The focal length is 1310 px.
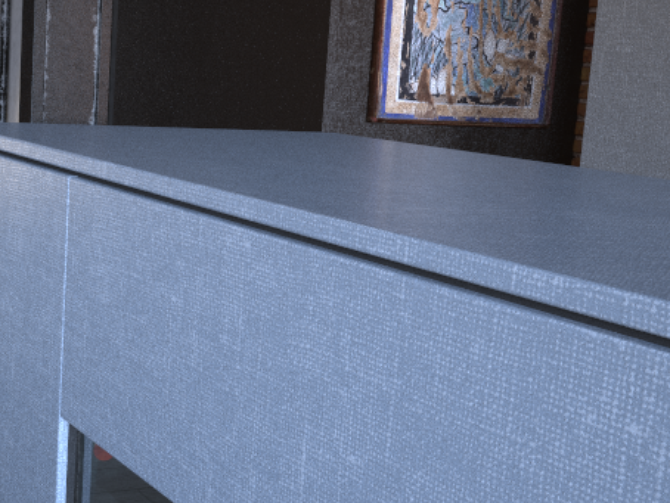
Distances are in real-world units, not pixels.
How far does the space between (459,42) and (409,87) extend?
0.83ft

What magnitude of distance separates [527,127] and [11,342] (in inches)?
144

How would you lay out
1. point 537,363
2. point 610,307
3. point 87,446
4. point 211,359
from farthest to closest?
point 87,446
point 211,359
point 537,363
point 610,307

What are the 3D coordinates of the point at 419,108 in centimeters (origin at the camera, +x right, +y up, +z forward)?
(29, 49, 461)

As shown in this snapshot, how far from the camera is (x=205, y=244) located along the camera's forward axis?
1.02m

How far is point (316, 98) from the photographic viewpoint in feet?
14.8

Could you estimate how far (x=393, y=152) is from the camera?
1.60 meters

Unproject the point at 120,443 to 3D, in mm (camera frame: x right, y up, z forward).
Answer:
(-195, -175, 1176)

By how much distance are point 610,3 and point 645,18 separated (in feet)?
0.49

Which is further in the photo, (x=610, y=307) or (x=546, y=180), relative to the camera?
(x=546, y=180)

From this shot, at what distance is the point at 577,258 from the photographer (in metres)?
0.75

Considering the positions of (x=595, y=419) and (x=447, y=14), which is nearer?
(x=595, y=419)

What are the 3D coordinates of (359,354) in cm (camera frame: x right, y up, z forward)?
(2, -7, 84)

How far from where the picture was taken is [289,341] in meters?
0.91

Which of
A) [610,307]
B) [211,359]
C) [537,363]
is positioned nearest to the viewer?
[610,307]

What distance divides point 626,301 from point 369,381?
226 millimetres

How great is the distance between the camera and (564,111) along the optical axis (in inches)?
198

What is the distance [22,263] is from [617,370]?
0.89m

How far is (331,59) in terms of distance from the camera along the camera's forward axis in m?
4.45

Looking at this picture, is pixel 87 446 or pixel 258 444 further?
pixel 87 446

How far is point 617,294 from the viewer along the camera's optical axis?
2.13 ft

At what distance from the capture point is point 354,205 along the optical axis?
95 cm

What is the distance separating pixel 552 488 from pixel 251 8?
4.34m
